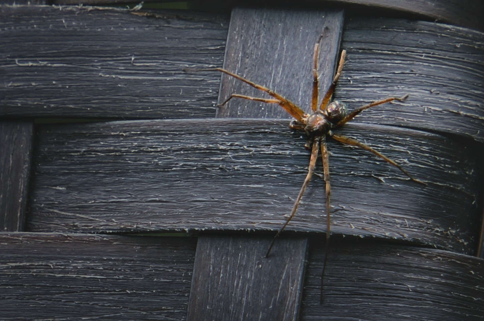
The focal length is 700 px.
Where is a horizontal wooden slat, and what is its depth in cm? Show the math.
Location: (251, 181)
Endpoints: (34, 171), (478, 188)
Apparent span = √((478 - 34)² + (188 - 171)²) = 444 px
Real span ≈ 6.0 cm
Distance from the camera = focal length · real span / apparent span = 700 · 6.0 / 444 = 9.5 cm
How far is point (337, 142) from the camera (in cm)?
9.6
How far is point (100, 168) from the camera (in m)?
0.099
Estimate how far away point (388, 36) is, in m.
0.096
